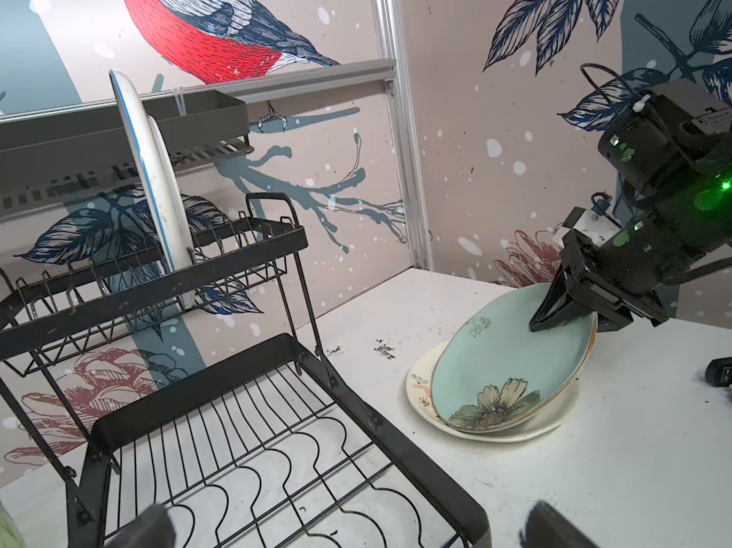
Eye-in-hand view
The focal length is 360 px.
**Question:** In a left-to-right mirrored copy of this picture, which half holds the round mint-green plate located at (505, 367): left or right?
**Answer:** left

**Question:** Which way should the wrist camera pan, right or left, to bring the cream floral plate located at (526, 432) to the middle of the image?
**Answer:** right

